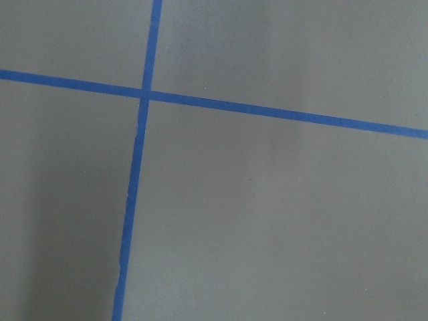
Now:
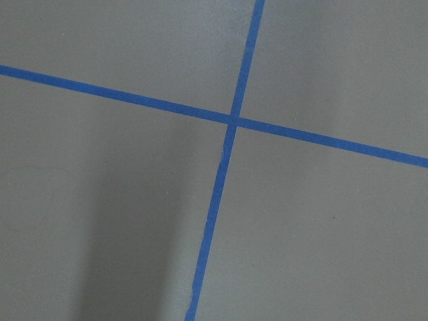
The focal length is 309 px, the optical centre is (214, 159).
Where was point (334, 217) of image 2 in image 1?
[251, 178]
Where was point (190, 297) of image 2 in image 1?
[117, 272]
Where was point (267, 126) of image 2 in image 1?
[179, 97]
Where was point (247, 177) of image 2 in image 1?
[164, 148]
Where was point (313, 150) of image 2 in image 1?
[225, 116]
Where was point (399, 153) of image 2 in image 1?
[306, 113]
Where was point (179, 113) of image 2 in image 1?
[89, 91]
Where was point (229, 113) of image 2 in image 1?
[140, 87]
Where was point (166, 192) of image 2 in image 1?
[83, 170]
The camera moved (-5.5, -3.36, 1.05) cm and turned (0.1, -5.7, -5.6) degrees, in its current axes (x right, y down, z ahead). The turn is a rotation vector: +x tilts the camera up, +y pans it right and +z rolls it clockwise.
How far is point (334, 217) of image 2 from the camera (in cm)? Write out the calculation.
In image 1: (251, 178)
Lens distortion: small
Corrected for the turn = (251, 178) rotated by (-0.1, 5.7, 5.6) degrees = (281, 184)
Disparity in x = 281 − 334 = -53 px
Pixels from centre = 281 − 214 = 67 px
Depth = (focal length × move right − pixels from centre × move ahead) / disparity = (309 × (-5.5) − 67 × 1.05) / (-53) = (-1699.5 − 70.35) / (-53) = -1769.85 / (-53) = 33.4 cm
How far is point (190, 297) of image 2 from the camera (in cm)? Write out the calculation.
In image 1: (117, 272)
Lens distortion: small
Corrected for the turn = (117, 272) rotated by (-0.1, 5.7, 5.6) degrees = (140, 261)
Disparity in x = 140 − 190 = -50 px
Pixels from centre = 140 − 214 = -74 px
Depth = (focal length × move right − pixels from centre × move ahead) / disparity = (309 × (-5.5) − (-74) × 1.05) / (-50) = (-1699.5 − (-77.7)) / (-50) = -1621.8 / (-50) = 32.4 cm
